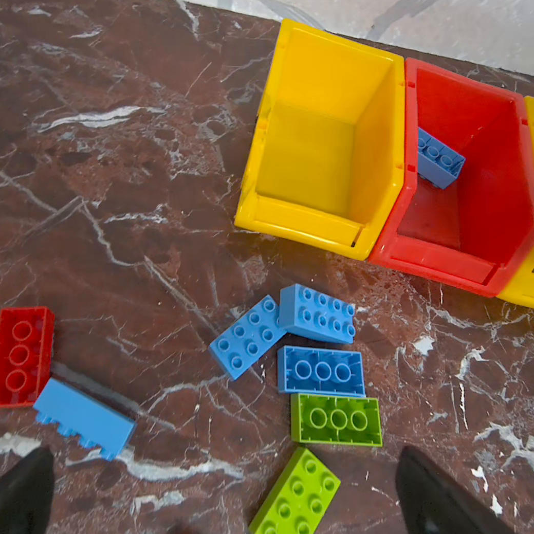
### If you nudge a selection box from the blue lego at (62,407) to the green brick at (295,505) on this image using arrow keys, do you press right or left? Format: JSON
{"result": "right"}

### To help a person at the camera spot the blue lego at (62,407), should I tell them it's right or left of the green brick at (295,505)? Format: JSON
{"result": "left"}

